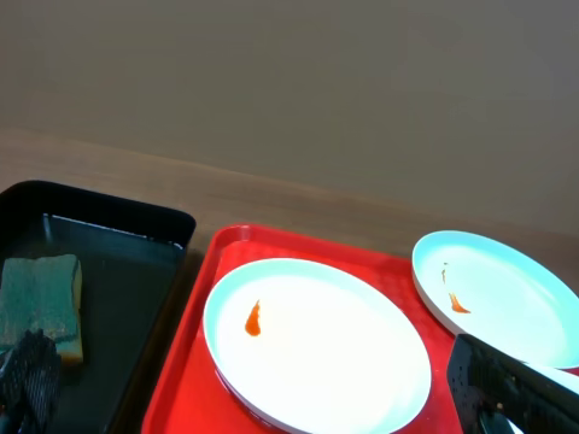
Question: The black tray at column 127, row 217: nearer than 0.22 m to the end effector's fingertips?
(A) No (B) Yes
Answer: A

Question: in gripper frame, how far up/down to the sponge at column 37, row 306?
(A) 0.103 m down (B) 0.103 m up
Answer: A

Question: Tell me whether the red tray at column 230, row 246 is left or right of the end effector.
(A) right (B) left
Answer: B

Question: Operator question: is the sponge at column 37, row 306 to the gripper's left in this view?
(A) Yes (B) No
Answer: A

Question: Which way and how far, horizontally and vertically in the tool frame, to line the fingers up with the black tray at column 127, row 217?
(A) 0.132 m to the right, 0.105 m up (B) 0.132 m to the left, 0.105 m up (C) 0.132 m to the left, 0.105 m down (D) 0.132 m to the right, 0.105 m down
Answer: C

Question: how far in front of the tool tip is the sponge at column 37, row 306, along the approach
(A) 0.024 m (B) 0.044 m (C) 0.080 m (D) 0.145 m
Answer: D

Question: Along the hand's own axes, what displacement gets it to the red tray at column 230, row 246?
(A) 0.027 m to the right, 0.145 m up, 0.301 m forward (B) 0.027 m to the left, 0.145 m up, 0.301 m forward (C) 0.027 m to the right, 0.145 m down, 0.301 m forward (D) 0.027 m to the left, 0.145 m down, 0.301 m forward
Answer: D

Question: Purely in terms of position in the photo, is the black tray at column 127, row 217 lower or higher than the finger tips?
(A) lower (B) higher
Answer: B

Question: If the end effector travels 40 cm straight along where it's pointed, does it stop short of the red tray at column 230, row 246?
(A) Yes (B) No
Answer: B

